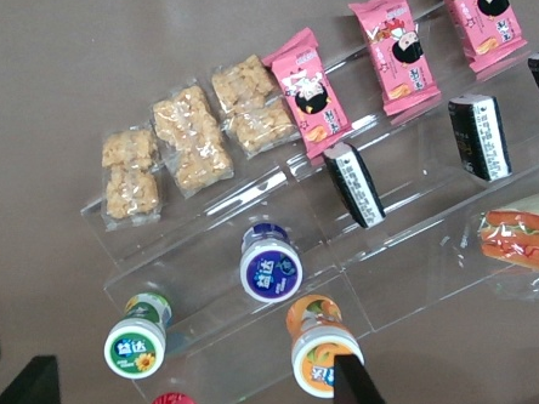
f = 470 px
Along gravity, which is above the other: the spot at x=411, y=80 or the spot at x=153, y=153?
The spot at x=411, y=80.
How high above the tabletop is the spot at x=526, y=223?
Approx. 0.190 m.
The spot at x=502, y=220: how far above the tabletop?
Approx. 0.171 m.
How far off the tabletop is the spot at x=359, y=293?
Approx. 0.000 m.
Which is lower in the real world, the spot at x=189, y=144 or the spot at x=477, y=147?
The spot at x=189, y=144.
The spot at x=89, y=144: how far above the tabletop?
Approx. 0.000 m.
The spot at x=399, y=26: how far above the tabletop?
Approx. 0.069 m.
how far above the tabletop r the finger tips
Approx. 0.421 m.
